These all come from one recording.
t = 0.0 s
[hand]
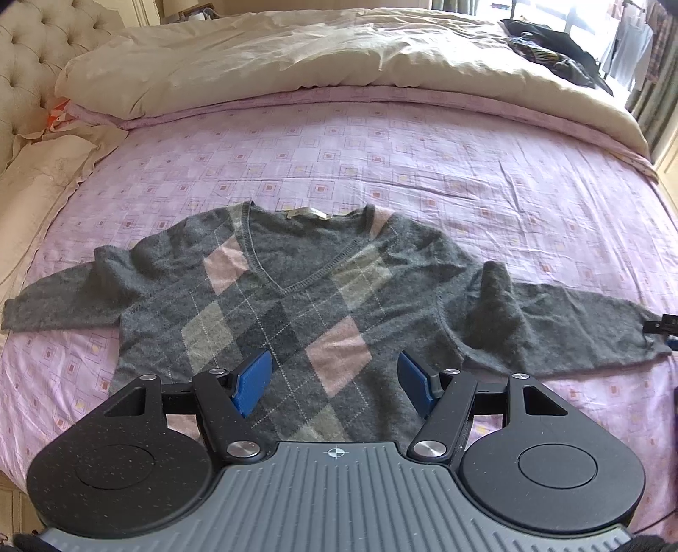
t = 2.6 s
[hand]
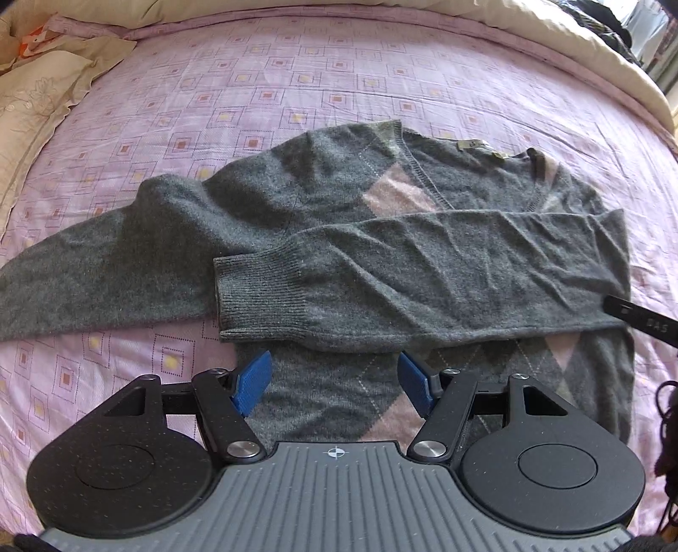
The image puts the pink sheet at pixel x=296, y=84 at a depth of 12.6 inches.
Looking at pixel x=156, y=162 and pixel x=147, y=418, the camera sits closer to pixel x=147, y=418.
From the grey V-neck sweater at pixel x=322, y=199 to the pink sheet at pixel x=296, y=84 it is 7.3 inches.
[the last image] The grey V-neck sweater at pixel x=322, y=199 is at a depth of 9.9 inches.
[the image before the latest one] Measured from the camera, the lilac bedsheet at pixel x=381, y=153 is 19.0 inches away.
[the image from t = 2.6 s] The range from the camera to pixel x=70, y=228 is 9.4 inches.
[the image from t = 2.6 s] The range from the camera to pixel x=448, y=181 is 10.7 inches.
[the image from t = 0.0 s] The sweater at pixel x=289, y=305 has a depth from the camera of 13.5 inches.
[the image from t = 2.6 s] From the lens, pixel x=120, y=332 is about 8.4 inches away.
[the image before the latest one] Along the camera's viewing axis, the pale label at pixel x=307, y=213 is 15.8 inches out.
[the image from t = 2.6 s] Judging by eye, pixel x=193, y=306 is 8.5 inches from the camera.
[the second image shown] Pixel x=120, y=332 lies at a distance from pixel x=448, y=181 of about 12.5 inches.
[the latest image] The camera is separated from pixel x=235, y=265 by 8.8 inches.
